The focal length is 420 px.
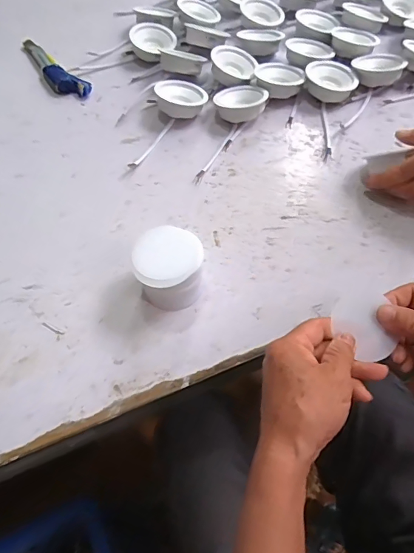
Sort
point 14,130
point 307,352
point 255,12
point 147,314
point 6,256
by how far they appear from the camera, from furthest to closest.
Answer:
point 255,12 → point 14,130 → point 6,256 → point 147,314 → point 307,352

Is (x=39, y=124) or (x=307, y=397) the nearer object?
(x=307, y=397)

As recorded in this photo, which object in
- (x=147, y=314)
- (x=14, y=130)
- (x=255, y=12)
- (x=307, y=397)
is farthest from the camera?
(x=255, y=12)

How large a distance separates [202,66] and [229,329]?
1.403 feet

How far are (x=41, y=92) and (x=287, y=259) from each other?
18.58 inches

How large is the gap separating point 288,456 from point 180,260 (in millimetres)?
192

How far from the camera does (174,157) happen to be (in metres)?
0.555

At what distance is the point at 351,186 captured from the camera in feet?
1.675

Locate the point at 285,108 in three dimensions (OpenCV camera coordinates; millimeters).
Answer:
(111, -236, 595)

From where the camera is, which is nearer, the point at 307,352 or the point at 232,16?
the point at 307,352

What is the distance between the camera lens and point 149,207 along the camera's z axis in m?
0.505

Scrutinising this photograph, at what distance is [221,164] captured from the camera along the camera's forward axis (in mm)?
543

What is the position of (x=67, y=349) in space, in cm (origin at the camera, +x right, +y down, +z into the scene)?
(-13.7, 7.1, 41.3)

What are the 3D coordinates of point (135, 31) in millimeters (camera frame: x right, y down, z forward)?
(-113, -389, 672)

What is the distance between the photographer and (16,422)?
37.8cm

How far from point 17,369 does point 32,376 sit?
1.8 centimetres

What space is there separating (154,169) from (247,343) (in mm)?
262

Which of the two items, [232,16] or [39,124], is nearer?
[39,124]

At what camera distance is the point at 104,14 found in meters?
0.775

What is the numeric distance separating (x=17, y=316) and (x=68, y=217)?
0.138 metres

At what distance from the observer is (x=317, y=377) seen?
29.1cm

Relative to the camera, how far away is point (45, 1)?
2.723 feet

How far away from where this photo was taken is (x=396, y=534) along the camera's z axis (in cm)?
42.3
